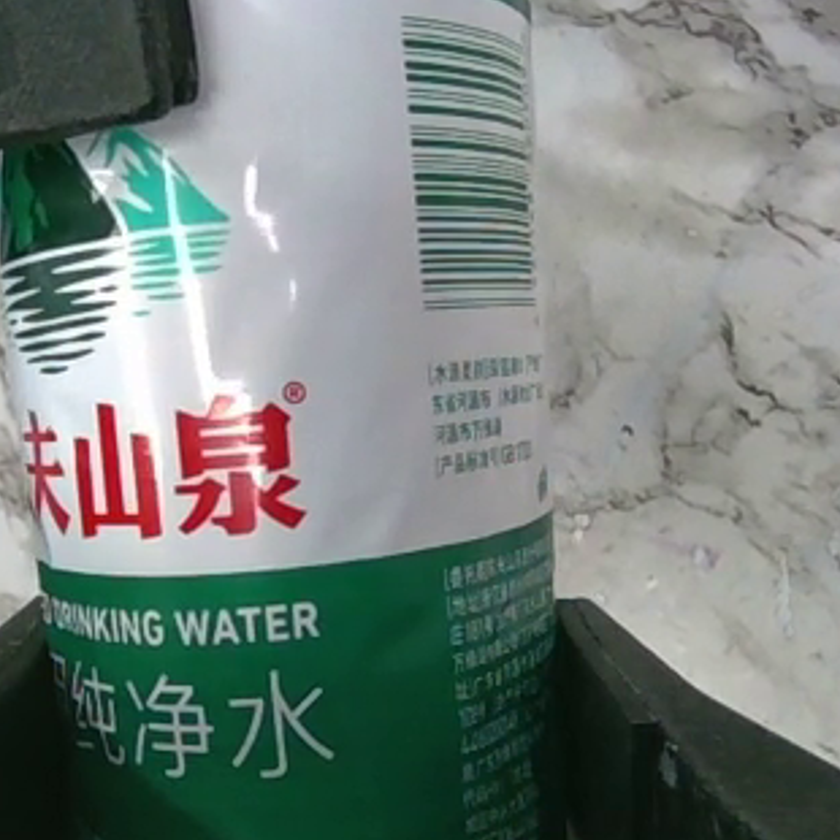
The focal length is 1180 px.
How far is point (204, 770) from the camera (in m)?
0.107
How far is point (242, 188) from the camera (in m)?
0.101
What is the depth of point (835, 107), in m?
0.275
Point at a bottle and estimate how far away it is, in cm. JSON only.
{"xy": [266, 253], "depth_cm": 10.1}
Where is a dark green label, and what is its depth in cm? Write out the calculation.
Position in the image: (321, 814)
Opposite edges: (77, 779), (549, 733)
Size in the image = √((549 − 77)² + (779 − 733)²) = 474 px
Actual size ≈ 4.7 cm
Distance = focal length × actual size / size in the image = 1180 × 4.7 / 474 = 11.7 cm
